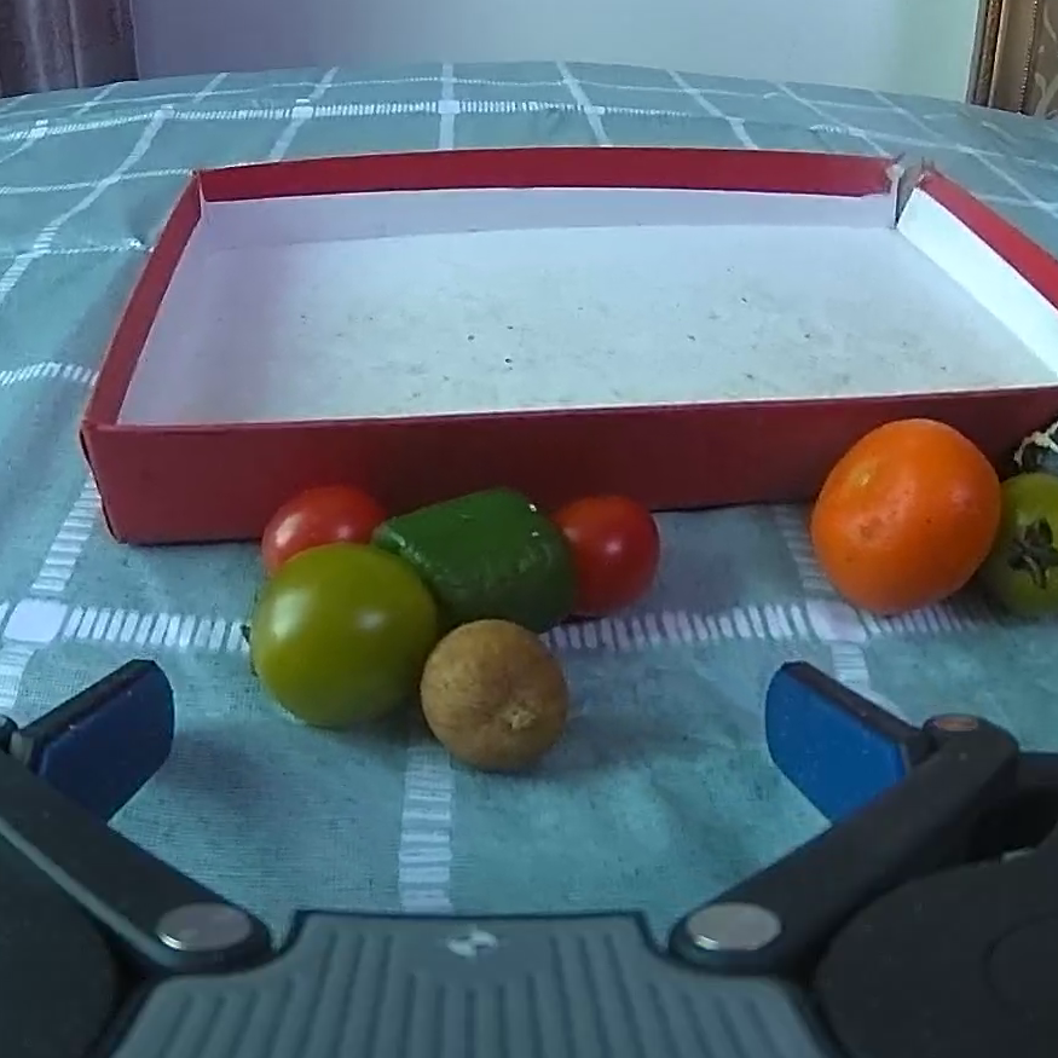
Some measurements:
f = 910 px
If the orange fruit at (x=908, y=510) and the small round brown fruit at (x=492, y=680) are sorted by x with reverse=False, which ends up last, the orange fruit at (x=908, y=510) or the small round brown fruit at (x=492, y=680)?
The orange fruit
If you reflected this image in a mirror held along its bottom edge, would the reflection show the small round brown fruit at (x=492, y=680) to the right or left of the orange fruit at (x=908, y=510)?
Left
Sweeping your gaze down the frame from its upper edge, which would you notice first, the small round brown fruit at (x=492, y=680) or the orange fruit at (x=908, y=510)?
The orange fruit
